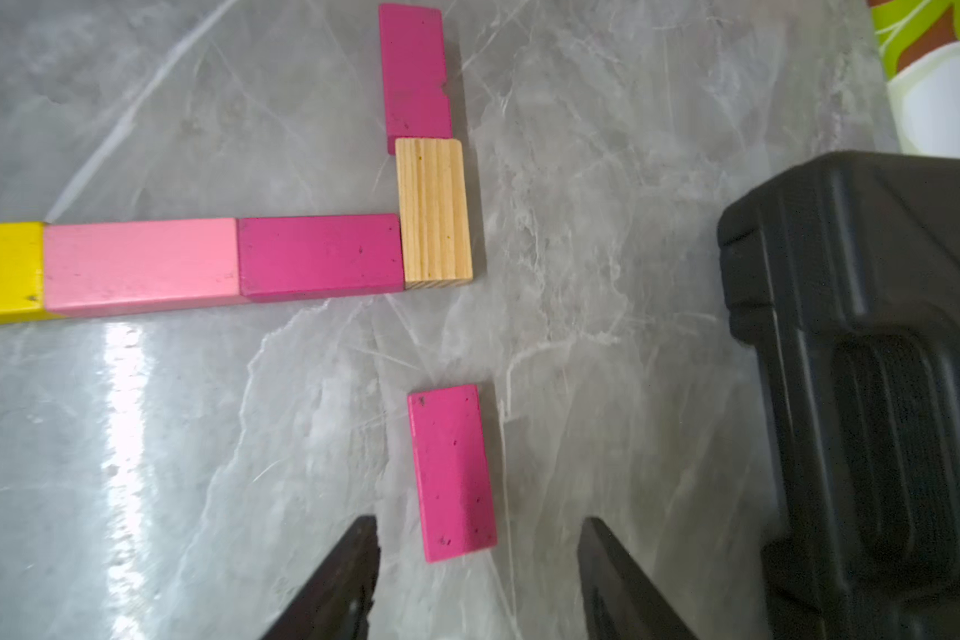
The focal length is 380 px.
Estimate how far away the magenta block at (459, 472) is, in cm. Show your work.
Actual size ≈ 2.8 cm
Edge pixels: (417, 477), (488, 469)
Apparent size = sqrt((488 - 417)^2 + (477 - 469)^2) = 71 px
Depth = focal length * actual size / apparent size = 380 * 2.8 / 71 = 15.0 cm
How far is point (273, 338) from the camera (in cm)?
15.4
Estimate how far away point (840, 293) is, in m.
0.146
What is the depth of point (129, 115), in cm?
15.3
